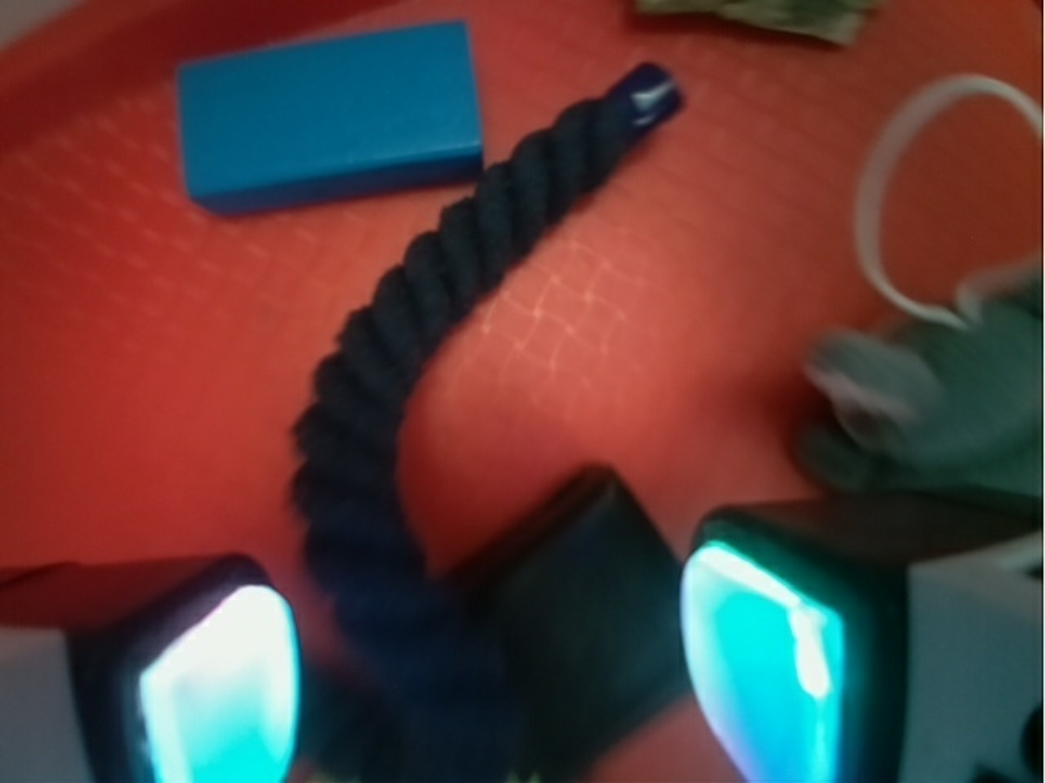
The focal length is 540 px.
From the image, the width of the block at <333, 116> is estimated at 3.1 cm.
The length of the block at <333, 116> is about 6.0 cm.
For the grey toy at <931, 416> versus the block at <333, 116>, the deeper object is the block.
